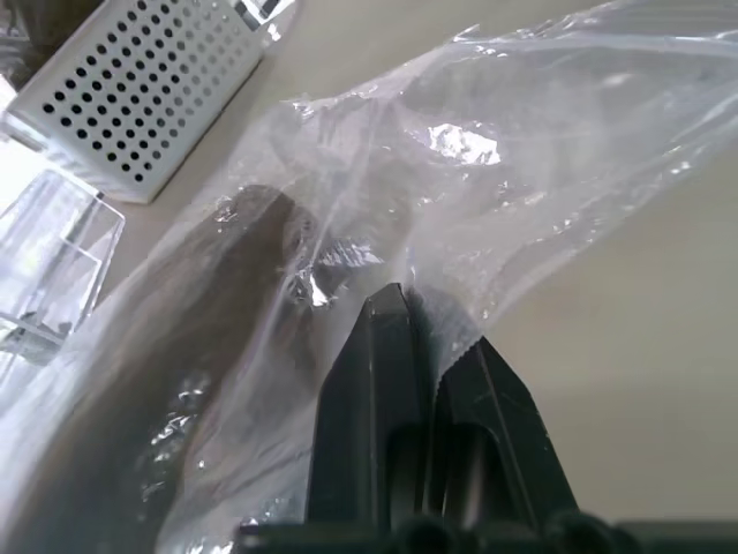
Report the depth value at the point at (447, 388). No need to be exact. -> 68 mm.
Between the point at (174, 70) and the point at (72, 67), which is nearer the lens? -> The point at (72, 67).
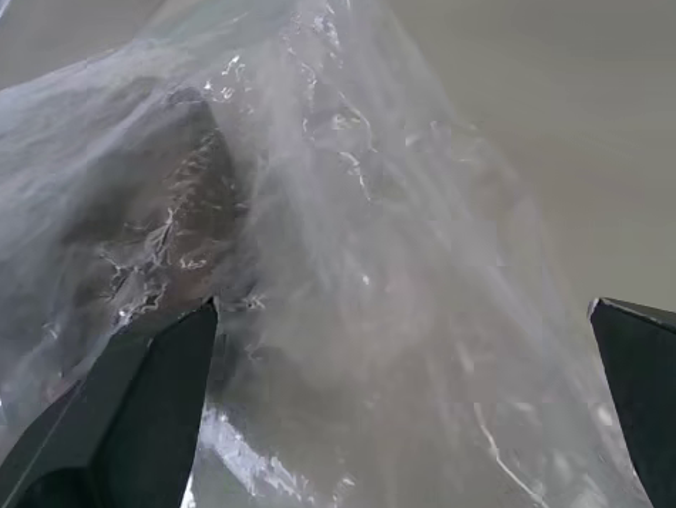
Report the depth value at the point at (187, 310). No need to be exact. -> 89 mm.
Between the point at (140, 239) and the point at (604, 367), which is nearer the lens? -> The point at (604, 367).
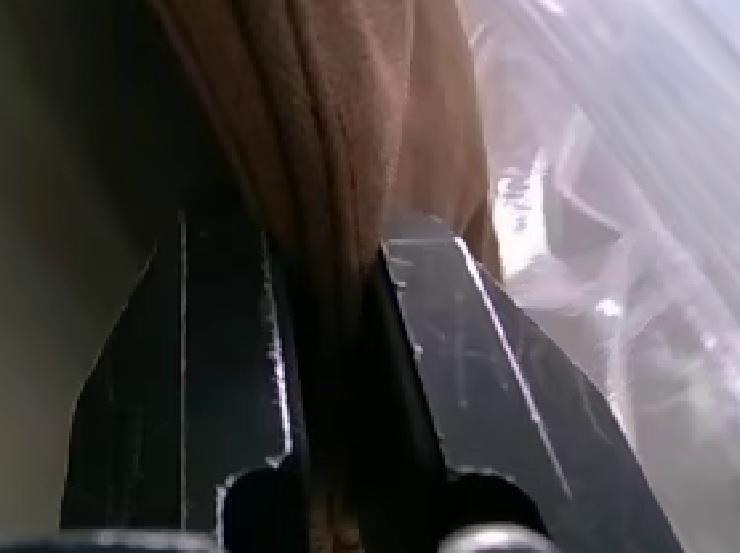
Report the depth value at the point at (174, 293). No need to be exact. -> 73 mm.
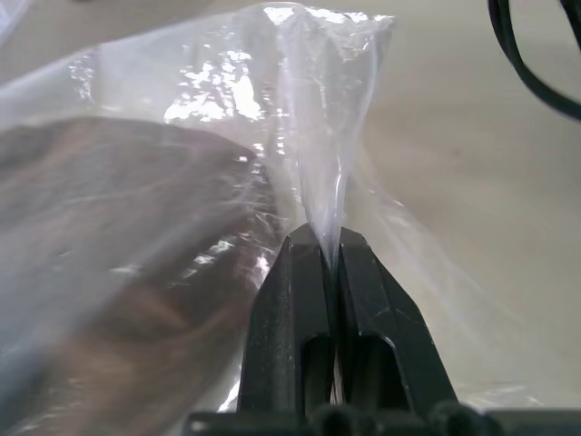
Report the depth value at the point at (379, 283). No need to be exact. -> 70 mm.
